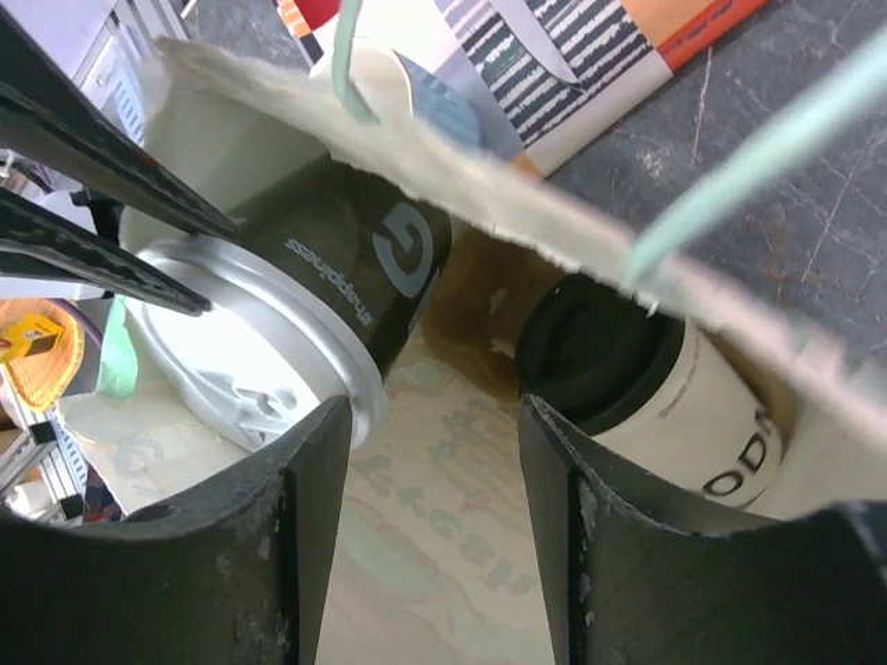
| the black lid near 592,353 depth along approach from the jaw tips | 0.06 metres |
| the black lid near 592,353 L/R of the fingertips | right |
